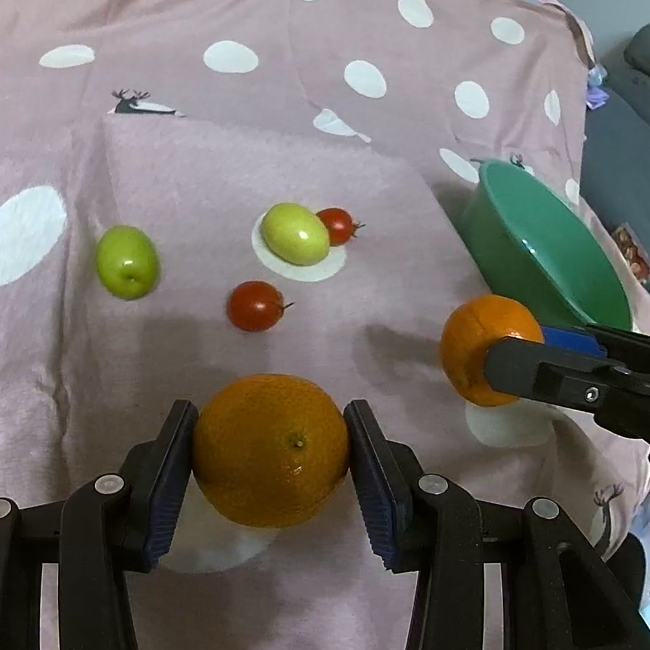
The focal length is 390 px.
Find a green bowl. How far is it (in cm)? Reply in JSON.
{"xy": [511, 248], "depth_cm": 23.6}
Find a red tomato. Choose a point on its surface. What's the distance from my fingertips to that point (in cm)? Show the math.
Where the fingertips would meet: pixel (270, 409), depth ≈ 13.1 cm
Red tomato: pixel (256, 305), depth ≈ 20.6 cm
Forward = object depth - fingertip depth = 20.6 - 13.1 = 7.5 cm
Right of the fingertips ≈ -0.8 cm
Down from the fingertips ≈ -3.6 cm
Total distance = sqrt(forward^2 + right^2 + down^2) = sqrt(7.5^2 + (-0.8)^2 + (-3.6)^2) = 8.4 cm
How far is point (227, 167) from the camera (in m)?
0.278
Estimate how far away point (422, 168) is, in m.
0.411
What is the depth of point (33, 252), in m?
0.173
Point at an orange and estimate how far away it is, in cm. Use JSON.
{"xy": [270, 455], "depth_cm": 9.0}
